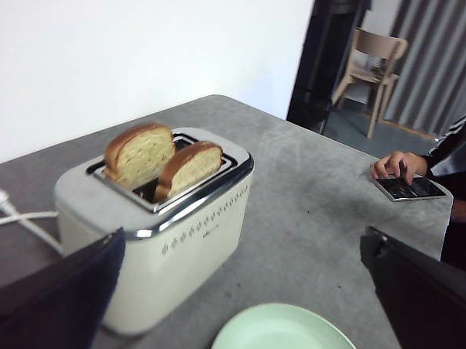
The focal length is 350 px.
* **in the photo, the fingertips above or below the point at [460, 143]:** below
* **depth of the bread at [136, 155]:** 17.3in
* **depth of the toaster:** 15.7in
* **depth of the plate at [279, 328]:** 18.5in
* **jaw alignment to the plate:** right 1.8in / down 11.6in
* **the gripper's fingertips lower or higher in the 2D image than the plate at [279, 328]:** higher
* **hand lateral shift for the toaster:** left 2.9in
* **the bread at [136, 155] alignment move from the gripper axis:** left 5.3in / down 2.7in
